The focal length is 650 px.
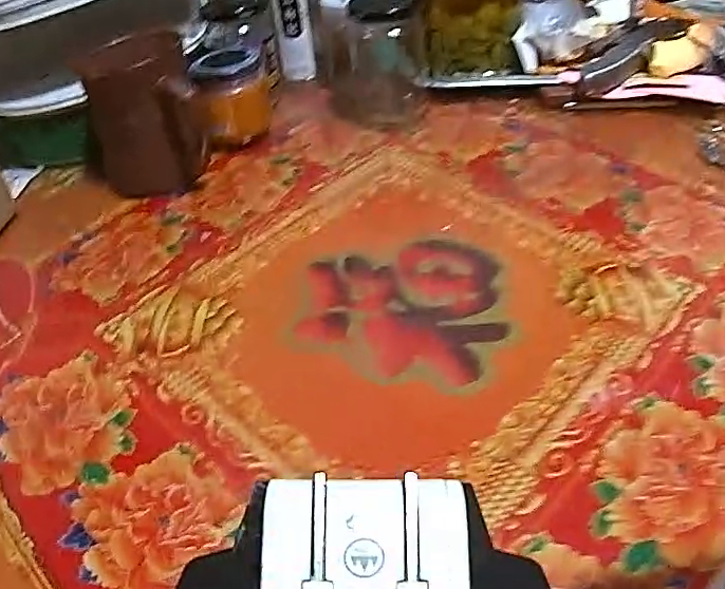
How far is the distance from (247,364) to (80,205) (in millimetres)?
255

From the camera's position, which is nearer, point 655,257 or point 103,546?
point 103,546

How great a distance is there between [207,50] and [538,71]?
0.302 meters

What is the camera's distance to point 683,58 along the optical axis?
0.552 metres

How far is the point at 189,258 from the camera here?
17.46 inches

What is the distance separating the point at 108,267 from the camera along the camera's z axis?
44.5 centimetres

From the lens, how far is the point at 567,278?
0.396m

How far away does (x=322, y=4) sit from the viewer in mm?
569

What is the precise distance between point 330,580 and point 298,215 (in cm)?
39.4

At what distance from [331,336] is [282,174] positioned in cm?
18.7

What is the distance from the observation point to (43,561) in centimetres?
27.8

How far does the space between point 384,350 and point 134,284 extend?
18.4cm

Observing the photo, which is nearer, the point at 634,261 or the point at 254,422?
the point at 254,422

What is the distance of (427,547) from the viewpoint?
9.1cm

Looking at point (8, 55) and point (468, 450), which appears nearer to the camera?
point (468, 450)

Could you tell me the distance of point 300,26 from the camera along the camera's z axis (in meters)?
0.580

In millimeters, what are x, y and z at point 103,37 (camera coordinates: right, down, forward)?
(-230, -232, 515)

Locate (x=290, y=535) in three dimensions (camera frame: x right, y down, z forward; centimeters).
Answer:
(-1.1, 3.6, 9.3)

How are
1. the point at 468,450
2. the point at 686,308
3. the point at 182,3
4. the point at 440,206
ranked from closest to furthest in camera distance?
the point at 468,450
the point at 686,308
the point at 440,206
the point at 182,3

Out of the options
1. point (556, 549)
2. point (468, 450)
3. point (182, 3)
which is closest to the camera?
point (556, 549)

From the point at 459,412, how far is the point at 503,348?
51 millimetres

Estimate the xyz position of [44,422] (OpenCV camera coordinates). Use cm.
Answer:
(-18.7, 7.3, 34.4)

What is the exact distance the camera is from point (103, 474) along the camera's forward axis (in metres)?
0.316
